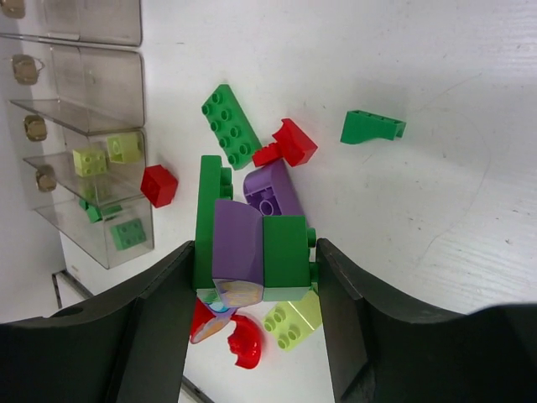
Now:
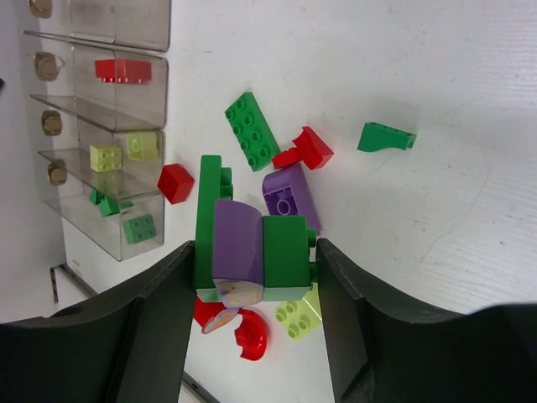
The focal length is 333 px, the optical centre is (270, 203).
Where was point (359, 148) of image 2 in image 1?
[342, 140]
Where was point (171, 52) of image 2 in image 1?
[145, 46]
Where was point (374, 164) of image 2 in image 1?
[361, 156]
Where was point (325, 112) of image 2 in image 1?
[305, 101]
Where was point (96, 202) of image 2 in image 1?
[86, 208]
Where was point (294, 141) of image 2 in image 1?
[273, 135]
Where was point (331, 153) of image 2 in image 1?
[315, 146]
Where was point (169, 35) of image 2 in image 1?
[142, 28]
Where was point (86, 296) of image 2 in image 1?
[85, 298]
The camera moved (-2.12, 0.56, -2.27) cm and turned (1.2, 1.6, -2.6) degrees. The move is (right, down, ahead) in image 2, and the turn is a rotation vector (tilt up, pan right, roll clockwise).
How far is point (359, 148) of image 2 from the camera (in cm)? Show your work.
Same point in image 1: (342, 140)
Lens distortion: small
Corrected for the turn = (342, 140) rotated by (-1.2, -1.6, 2.6) degrees = (335, 151)
Shift in x = 335 - 359 = -24 px
Pixels from centre = 335 - 270 = 65 px
Depth = (focal length * move right - pixels from centre * move ahead) / shift = (333 * (-2.12) - 65 * (-2.27)) / (-24) = (-705.96 - (-147.55)) / (-24) = -558.41 / (-24) = 23.3 cm
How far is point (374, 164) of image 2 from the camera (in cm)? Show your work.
Same point in image 1: (361, 156)
Lens distortion: small
Corrected for the turn = (361, 156) rotated by (-1.2, -1.6, 2.6) degrees = (353, 167)
Shift in x = 353 - 374 = -21 px
Pixels from centre = 353 - 270 = 83 px
Depth = (focal length * move right - pixels from centre * move ahead) / shift = (333 * (-2.12) - 83 * (-2.27)) / (-21) = (-705.96 - (-188.41)) / (-21) = -517.55 / (-21) = 24.6 cm
